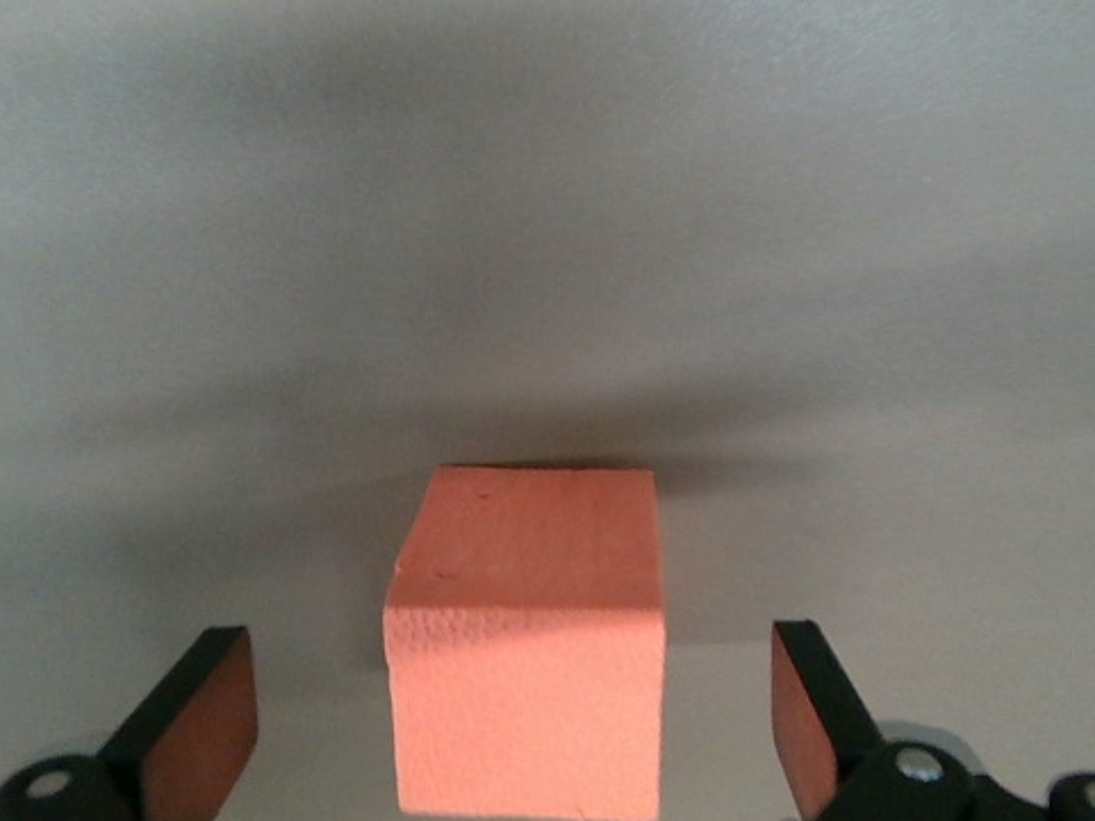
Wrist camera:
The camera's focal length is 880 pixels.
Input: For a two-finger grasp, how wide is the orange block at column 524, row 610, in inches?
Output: Around 2 inches across.
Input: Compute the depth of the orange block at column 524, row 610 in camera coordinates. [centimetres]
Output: That's 18 centimetres.
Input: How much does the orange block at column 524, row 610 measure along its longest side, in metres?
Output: It measures roughly 0.08 metres.
